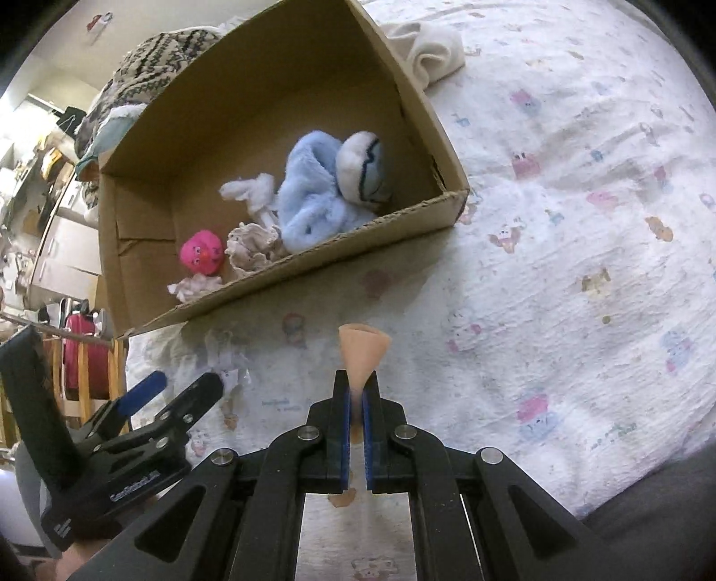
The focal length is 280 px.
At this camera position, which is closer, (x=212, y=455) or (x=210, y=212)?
(x=212, y=455)

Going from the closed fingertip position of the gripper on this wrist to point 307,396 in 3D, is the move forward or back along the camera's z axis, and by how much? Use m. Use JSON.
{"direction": "forward", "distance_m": 0.052}

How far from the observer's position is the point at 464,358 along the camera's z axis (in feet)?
0.46

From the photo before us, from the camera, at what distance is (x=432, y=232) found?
172 mm

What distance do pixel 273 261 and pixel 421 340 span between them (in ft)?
0.33

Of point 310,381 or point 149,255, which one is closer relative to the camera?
point 310,381

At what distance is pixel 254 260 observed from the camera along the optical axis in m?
0.16

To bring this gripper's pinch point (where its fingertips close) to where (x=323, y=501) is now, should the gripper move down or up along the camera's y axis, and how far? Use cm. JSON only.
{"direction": "down", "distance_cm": 8.8}

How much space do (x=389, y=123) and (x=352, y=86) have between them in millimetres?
55

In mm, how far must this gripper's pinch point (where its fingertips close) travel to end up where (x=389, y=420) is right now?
44

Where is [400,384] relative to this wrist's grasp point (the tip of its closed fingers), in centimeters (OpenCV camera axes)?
(2.5, 0.6, 2.5)

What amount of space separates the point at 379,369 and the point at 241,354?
0.12 metres

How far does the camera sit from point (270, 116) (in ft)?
0.67

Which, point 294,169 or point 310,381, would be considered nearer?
point 294,169

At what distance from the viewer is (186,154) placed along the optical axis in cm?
22.0

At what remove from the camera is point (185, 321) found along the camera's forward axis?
0.24m

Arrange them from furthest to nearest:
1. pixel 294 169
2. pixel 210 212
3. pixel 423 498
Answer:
pixel 210 212 > pixel 294 169 > pixel 423 498

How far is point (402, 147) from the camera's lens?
176 mm

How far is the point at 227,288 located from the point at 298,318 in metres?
0.08

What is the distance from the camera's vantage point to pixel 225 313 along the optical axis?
0.744ft

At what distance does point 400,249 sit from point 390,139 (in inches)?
3.49

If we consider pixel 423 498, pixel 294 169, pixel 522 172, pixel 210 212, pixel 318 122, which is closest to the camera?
pixel 423 498

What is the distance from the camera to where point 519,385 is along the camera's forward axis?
0.399 feet

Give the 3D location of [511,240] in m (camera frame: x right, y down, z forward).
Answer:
(0.094, -0.042, 0.143)

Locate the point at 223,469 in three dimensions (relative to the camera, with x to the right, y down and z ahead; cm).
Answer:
(-3.7, 4.4, 6.0)

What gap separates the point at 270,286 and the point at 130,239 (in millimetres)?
169

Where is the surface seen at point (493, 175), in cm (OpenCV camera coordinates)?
(10.1, -9.9, 16.6)
